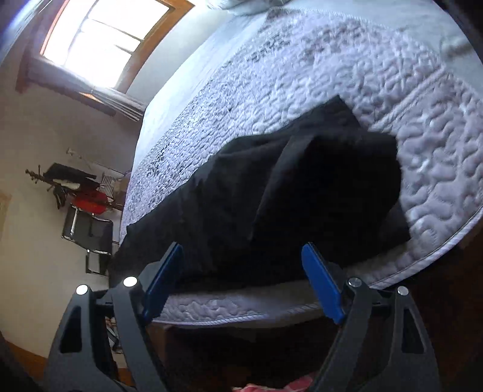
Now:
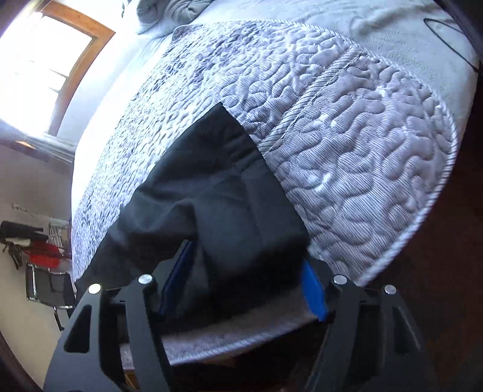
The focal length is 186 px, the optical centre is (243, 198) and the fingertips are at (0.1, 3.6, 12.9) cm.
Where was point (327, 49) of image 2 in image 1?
[425, 63]
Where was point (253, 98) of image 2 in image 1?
[368, 86]
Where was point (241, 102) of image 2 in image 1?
[357, 87]
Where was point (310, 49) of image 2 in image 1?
[413, 59]
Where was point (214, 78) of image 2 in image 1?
[328, 61]
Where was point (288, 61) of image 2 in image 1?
[397, 64]
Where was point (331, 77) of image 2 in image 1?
[429, 87]
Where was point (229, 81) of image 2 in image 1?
[345, 67]
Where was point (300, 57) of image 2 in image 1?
[406, 63]
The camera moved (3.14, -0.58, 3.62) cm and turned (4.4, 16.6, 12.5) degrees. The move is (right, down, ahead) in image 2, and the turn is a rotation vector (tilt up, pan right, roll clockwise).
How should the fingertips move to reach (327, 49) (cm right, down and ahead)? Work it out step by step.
Match in image 1: (425, 63)
Lens distortion: too large to triangulate
Depth ~ 16.1 cm
Right of the camera ~ 10.7 cm
Down from the camera ~ -19.0 cm
Offset = (right, down, depth) - fingertips = (10.7, -19.0, 16.1) - (0.1, 3.6, 12.9) = (10.6, -22.6, 3.2) cm
Between the fingers? no
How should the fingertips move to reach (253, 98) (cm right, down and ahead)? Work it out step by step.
Match in image 1: (368, 86)
Lens distortion: too large to triangulate
Depth ~ 20.4 cm
Right of the camera ~ 1.2 cm
Down from the camera ~ -12.3 cm
Offset = (right, down, depth) - fingertips = (1.2, -12.3, 20.4) - (0.1, 3.6, 12.9) = (1.1, -15.9, 7.5) cm
Between the fingers? no
